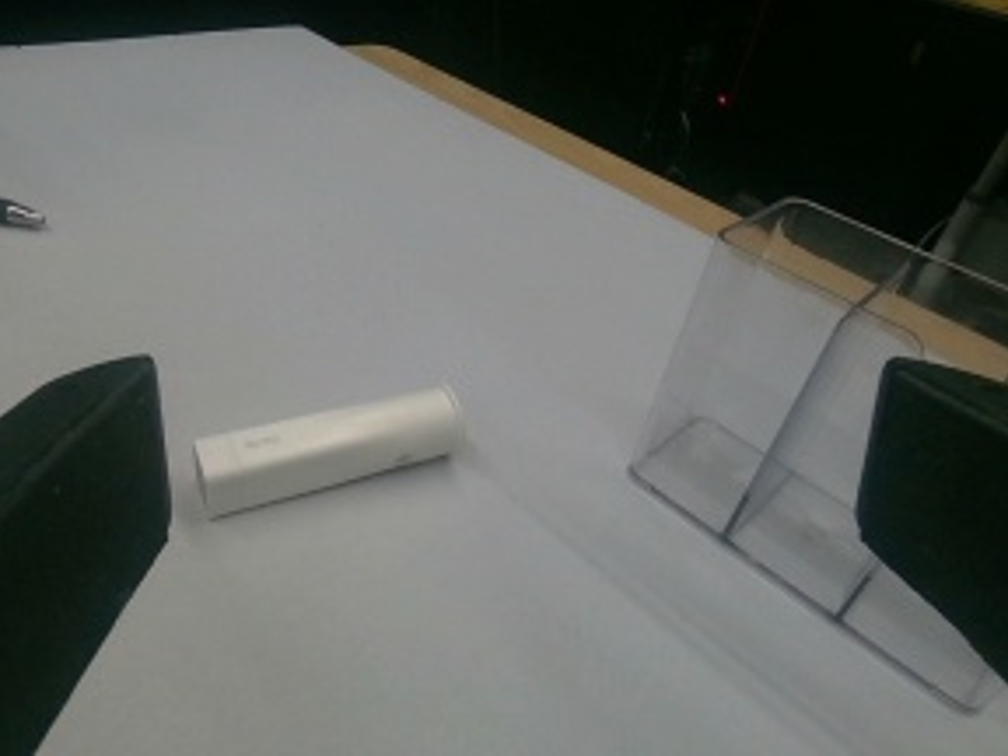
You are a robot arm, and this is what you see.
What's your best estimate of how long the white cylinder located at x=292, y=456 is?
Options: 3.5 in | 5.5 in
3.5 in
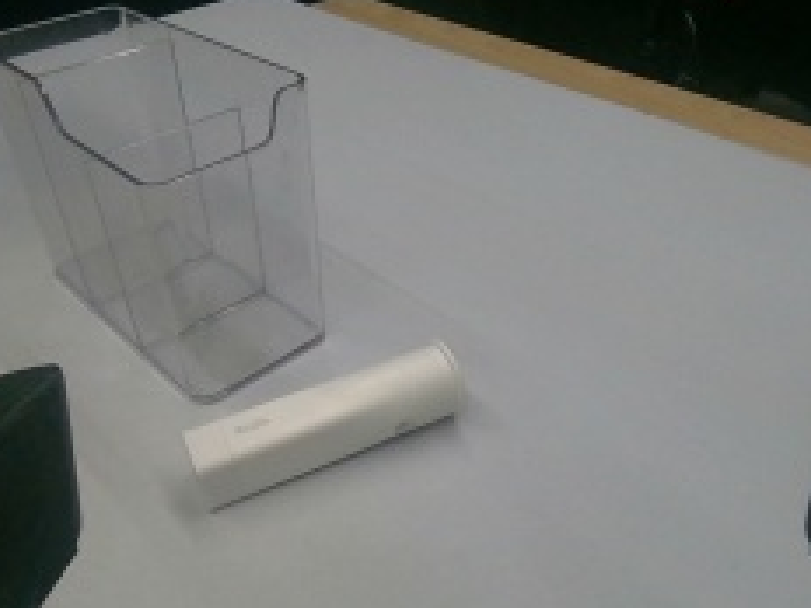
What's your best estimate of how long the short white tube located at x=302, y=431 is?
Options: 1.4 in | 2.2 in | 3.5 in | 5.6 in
3.5 in
